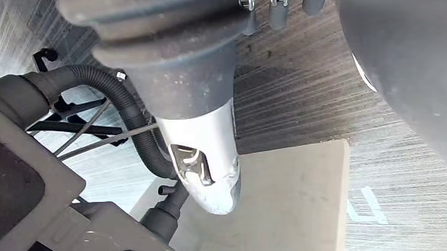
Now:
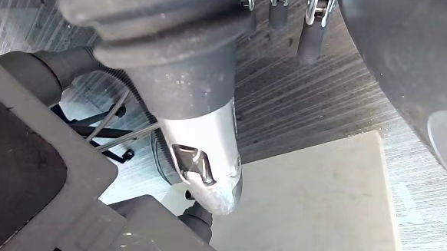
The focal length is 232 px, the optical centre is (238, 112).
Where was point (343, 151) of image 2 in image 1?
[313, 156]
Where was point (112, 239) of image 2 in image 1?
[78, 235]
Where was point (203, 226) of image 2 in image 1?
[170, 220]
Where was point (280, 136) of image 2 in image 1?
[260, 136]
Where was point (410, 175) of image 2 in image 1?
[375, 181]
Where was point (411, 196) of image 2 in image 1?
[376, 199]
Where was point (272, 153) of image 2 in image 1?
[253, 150]
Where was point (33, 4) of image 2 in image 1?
out of view
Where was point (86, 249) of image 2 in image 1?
[58, 243]
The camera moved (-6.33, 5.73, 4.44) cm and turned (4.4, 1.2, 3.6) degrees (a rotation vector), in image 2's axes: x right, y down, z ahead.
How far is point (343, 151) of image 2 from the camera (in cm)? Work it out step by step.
In image 1: (313, 156)
Lens distortion: small
Corrected for the turn = (313, 156) rotated by (-4.4, -1.2, -3.6) degrees = (312, 170)
Shift in x = 312 - 343 = -31 px
Pixels from centre = 312 - 238 = 74 px
Depth = (focal length * move right - pixels from centre * move ahead) / shift = (232 * (-6.33) - 74 * 4.44) / (-31) = (-1468.56 - 328.56) / (-31) = -1797.12 / (-31) = 58.0 cm
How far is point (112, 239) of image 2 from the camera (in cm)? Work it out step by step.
In image 1: (78, 235)
Lens distortion: small
Corrected for the turn = (78, 235) rotated by (-4.4, -1.2, -3.6) degrees = (72, 272)
Shift in x = 72 - 112 = -40 px
Pixels from centre = 72 - 238 = -166 px
Depth = (focal length * move right - pixels from centre * move ahead) / shift = (232 * (-6.33) - (-166) * 4.44) / (-40) = (-1468.56 - (-737.04)) / (-40) = -731.52 / (-40) = 18.3 cm
